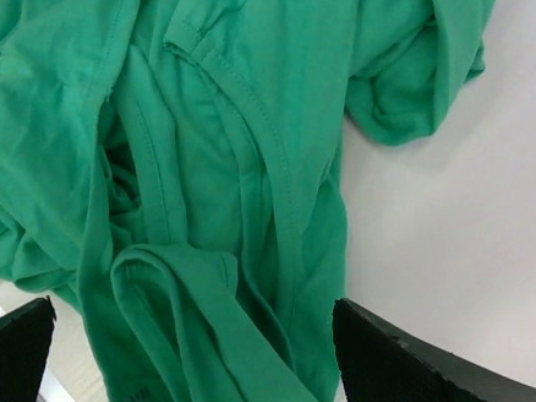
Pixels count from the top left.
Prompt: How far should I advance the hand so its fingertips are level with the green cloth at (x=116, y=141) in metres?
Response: 0.098

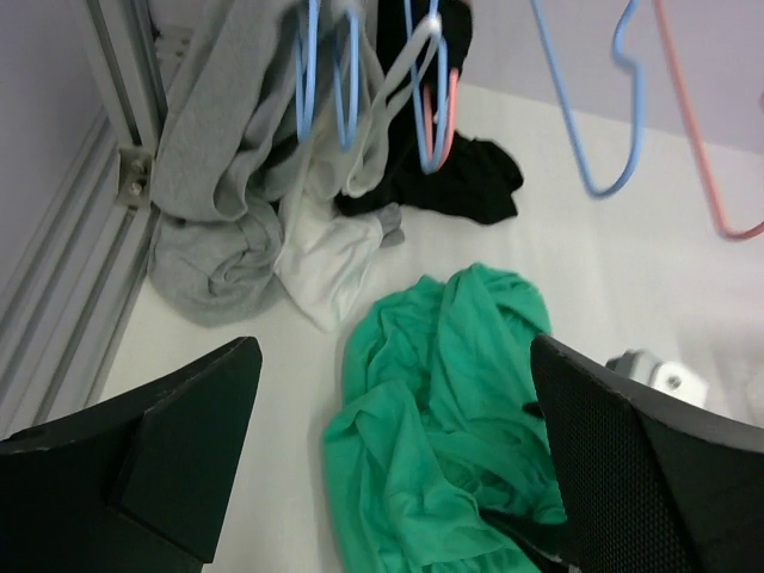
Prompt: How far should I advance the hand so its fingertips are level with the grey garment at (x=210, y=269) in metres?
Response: 0.202

